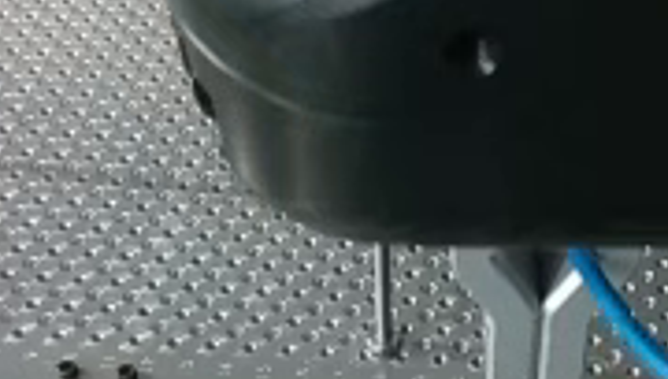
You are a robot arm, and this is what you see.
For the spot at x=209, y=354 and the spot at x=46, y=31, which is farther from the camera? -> spot at x=46, y=31
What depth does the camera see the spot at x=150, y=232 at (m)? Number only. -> 0.662
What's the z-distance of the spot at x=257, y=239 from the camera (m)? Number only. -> 0.653
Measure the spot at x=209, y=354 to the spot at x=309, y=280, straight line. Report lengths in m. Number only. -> 0.072
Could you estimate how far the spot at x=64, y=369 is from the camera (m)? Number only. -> 0.586
